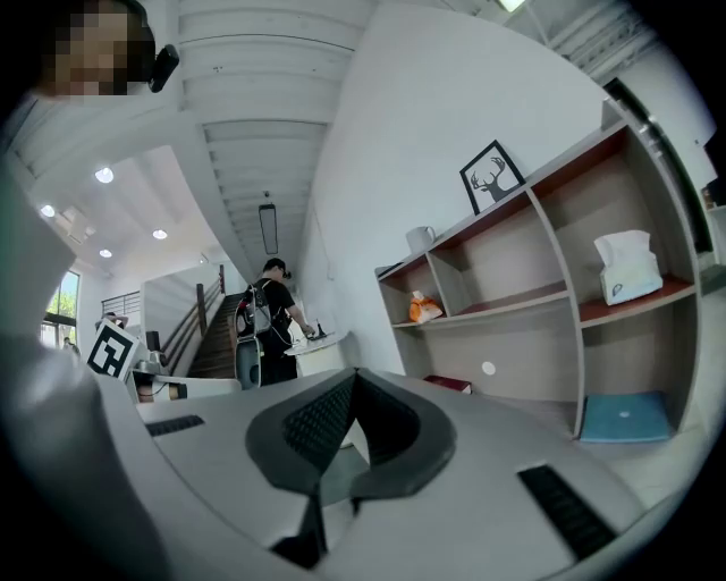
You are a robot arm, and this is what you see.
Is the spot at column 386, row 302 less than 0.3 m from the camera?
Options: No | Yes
No
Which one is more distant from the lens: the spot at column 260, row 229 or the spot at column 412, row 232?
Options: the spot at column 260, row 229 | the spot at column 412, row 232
the spot at column 260, row 229
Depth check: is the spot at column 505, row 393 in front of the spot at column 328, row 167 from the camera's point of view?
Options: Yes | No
Yes
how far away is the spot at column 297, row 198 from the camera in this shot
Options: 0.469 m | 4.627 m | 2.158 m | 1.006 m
2.158 m
